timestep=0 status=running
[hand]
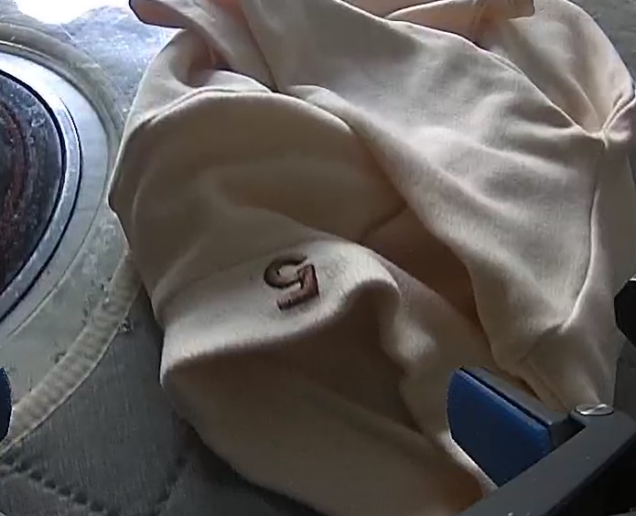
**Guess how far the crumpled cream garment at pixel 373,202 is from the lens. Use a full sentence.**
From the lens, the crumpled cream garment at pixel 373,202 is about 21.8 centimeters away.

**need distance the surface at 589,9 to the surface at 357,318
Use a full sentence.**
The Euclidean distance from the surface at 589,9 to the surface at 357,318 measures 32.8 centimeters.

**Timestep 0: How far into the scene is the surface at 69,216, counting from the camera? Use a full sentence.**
The surface at 69,216 has a depth from the camera of 23.6 centimeters.

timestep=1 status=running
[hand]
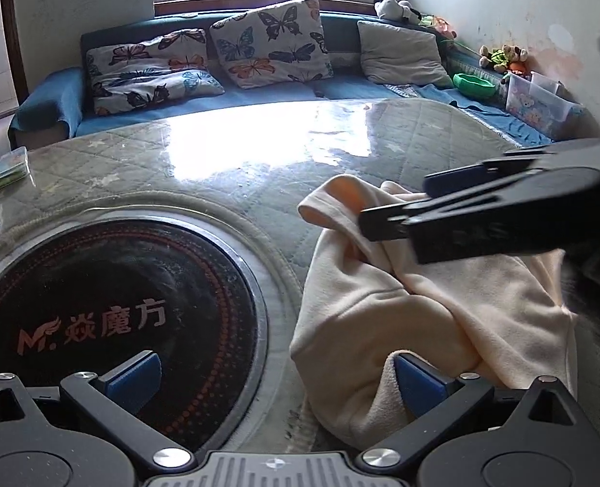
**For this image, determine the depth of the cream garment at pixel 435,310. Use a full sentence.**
The cream garment at pixel 435,310 has a depth from the camera of 17.5 centimeters.

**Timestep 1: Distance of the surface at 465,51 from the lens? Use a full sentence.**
The distance from the camera to the surface at 465,51 is 197.1 centimeters.

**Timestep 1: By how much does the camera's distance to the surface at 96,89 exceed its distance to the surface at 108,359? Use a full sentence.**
Depth-wise, the surface at 96,89 exceeds the surface at 108,359 by 113.7 centimeters.

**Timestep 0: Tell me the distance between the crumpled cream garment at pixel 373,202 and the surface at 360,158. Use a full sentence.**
The direct distance between the crumpled cream garment at pixel 373,202 and the surface at 360,158 works out to 1.5 centimeters.

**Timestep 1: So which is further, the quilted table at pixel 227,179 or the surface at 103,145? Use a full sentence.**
Of the quilted table at pixel 227,179 and the surface at 103,145, the one farther from the camera is the surface at 103,145.

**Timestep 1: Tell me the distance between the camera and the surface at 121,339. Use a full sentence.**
Measured from the camera, the surface at 121,339 is 19.3 centimeters away.

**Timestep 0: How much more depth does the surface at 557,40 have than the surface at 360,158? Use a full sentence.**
From the viewpoint, the surface at 557,40 is farther than the surface at 360,158 by approximately 9.0 centimeters.

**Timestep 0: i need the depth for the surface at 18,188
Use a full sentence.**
The z-distance from the camera to the surface at 18,188 is 24.5 centimeters.

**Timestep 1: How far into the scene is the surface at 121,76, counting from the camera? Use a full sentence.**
The camera sees the surface at 121,76 at a depth of 135.1 centimeters.

